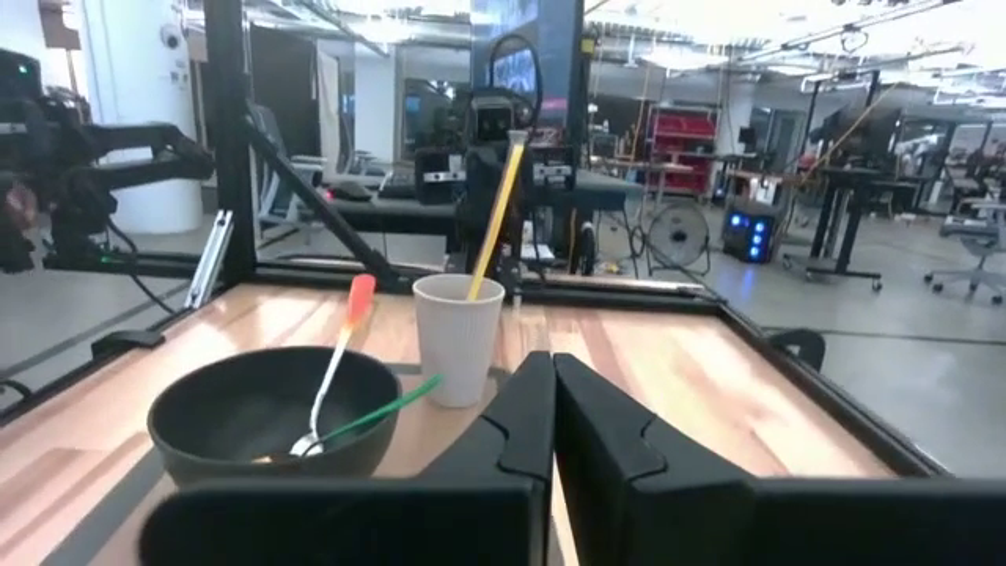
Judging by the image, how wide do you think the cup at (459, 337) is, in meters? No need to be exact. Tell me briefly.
A gripper closing on the cup at (459, 337) needs an opening of about 0.07 m.

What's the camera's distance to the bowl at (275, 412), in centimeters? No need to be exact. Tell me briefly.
The z-distance from the camera to the bowl at (275, 412) is 37 cm.

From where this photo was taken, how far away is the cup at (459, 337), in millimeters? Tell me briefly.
Seen from the camera, the cup at (459, 337) lies at a depth of 434 mm.

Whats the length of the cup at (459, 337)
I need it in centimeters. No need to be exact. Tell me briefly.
From one end to the other, the cup at (459, 337) is roughly 13 cm.

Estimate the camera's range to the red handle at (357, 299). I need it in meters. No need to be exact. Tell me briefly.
The distance from the camera to the red handle at (357, 299) is 0.41 m.

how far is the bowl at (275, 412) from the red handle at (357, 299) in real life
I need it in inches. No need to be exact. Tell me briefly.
Straight-line distance, the red handle at (357, 299) to the bowl at (275, 412): 4 in.

